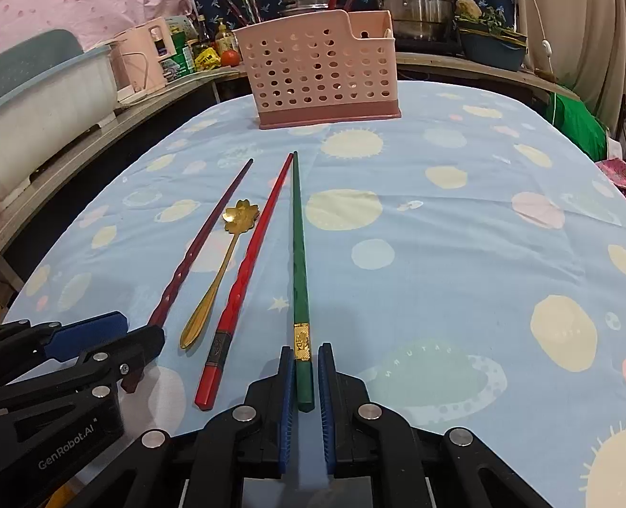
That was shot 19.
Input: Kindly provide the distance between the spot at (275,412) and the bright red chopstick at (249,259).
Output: 4.5 inches.
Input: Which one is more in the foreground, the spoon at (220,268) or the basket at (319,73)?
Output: The spoon.
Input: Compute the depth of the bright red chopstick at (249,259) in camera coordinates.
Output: 7.0 inches.
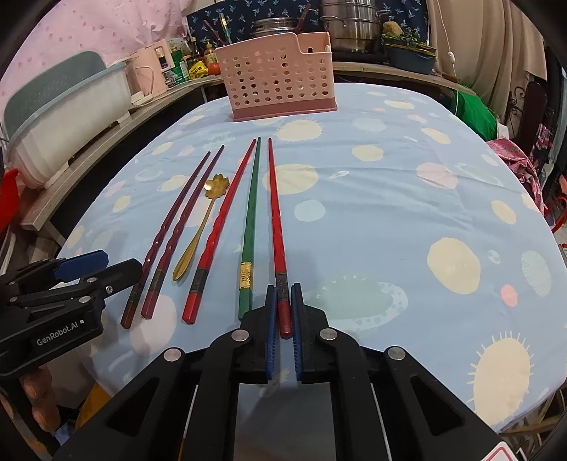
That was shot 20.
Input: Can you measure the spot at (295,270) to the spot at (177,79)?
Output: 41.8 inches.
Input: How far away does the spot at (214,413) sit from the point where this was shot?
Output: 1.6 inches.
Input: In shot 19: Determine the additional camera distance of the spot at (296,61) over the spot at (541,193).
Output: 4.2 inches.
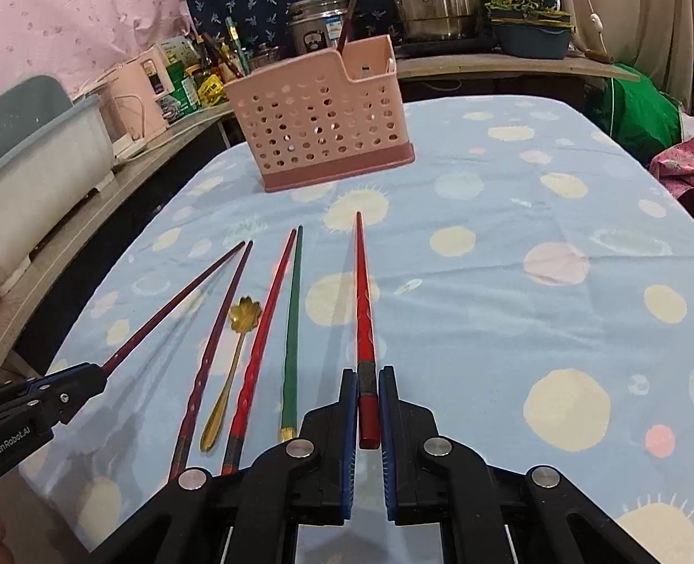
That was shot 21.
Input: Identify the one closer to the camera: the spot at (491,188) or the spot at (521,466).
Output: The spot at (521,466).
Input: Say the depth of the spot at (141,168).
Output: 20.6 inches.
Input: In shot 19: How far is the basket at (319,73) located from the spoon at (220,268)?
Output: 10.4 inches.
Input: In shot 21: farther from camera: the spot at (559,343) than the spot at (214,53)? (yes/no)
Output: No.
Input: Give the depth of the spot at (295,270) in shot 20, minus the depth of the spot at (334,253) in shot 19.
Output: -1.2 inches.
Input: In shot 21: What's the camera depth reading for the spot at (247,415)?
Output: 7.5 inches.
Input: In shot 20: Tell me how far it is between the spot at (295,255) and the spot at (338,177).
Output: 3.7 inches.
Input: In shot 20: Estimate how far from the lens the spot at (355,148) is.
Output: 8.9 inches.
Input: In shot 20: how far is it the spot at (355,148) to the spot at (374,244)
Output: 5.4 inches.
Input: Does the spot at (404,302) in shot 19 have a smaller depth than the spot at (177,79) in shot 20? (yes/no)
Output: Yes.
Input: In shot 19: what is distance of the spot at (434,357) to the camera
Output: 4.6 inches.
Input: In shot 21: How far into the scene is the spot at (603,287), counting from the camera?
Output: 7.2 inches.
